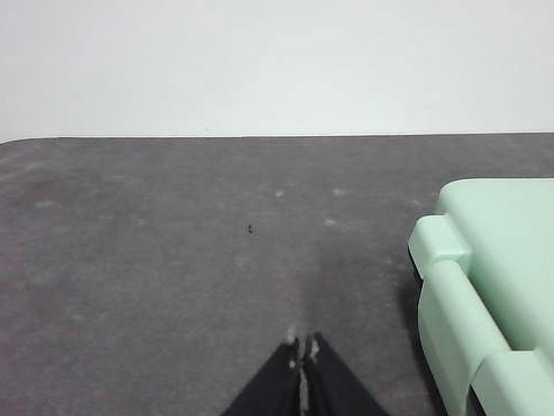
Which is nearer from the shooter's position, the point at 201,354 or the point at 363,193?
the point at 201,354

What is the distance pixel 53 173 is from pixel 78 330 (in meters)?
0.306

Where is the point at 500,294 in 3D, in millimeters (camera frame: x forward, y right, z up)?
(244, 108, -42)

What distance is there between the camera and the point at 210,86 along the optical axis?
0.680 meters

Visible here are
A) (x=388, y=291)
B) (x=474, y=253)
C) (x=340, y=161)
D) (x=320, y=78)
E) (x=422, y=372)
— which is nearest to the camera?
(x=474, y=253)

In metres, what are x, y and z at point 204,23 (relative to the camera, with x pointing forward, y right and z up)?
(0.647, -0.088, 0.226)

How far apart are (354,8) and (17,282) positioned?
487 mm

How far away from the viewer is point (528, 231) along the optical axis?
279 mm

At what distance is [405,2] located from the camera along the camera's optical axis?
64.3cm

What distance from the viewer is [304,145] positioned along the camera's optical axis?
0.677 metres

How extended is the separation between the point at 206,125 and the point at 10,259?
336 mm

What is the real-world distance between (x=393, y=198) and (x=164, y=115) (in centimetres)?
33.6

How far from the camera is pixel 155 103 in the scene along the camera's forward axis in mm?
687

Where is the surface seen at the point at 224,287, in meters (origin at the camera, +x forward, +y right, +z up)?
(0.385, -0.039, -0.059)

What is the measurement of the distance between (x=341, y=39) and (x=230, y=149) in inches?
7.81

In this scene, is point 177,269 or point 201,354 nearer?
point 201,354

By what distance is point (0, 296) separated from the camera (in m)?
0.380

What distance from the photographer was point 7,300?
0.375m

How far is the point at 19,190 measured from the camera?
556 millimetres

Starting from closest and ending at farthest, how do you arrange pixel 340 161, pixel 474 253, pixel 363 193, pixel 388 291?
pixel 474 253
pixel 388 291
pixel 363 193
pixel 340 161

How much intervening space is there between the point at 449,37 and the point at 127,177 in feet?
1.433

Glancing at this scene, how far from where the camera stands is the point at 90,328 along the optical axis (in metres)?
0.345

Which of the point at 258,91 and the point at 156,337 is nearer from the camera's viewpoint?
the point at 156,337
